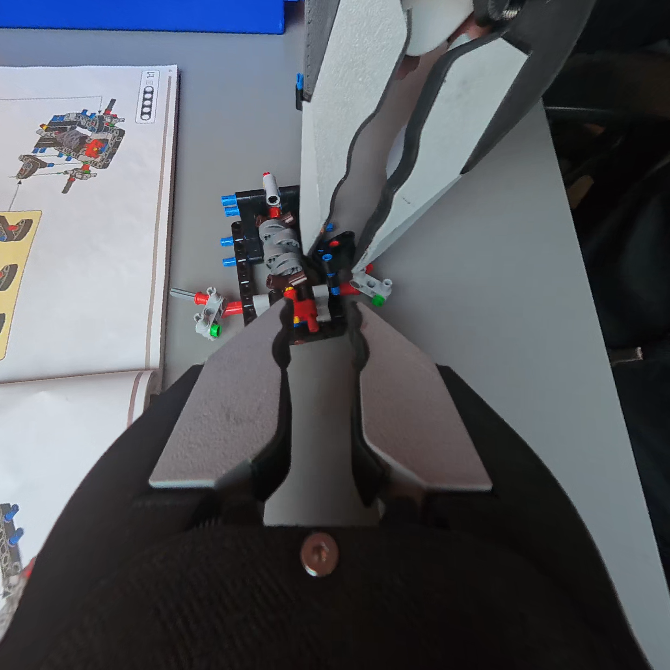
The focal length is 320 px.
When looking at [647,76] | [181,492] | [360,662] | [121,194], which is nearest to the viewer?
[360,662]

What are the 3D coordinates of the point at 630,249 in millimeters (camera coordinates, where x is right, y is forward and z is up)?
(208, 233, 61)

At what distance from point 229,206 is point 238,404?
132mm

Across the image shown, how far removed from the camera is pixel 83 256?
0.608ft

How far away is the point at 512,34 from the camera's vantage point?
0.360ft

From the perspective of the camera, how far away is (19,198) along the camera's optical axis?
19.6 centimetres

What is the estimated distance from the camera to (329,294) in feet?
0.552

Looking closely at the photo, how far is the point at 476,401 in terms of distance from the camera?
8.4cm

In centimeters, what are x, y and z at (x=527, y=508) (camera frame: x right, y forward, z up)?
(3.6, 6.1, -3.2)

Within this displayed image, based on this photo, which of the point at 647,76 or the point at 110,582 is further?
the point at 647,76

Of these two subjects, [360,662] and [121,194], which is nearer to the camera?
[360,662]

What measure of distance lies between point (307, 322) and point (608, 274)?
0.750 feet

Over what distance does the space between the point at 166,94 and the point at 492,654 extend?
1.118 feet

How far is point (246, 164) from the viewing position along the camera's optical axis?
8.99 inches

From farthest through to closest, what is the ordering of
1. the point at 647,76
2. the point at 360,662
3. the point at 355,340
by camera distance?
1. the point at 647,76
2. the point at 355,340
3. the point at 360,662

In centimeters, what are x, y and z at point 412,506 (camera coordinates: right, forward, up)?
(1.4, 6.0, -3.2)

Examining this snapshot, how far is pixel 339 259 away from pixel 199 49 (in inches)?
10.54

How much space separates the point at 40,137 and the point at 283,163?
0.567ft

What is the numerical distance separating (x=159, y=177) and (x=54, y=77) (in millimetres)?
138

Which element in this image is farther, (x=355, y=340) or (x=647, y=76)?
(x=647, y=76)

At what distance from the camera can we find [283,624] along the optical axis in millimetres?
43

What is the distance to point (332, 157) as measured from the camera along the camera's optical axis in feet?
0.420

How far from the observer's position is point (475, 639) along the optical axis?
43mm
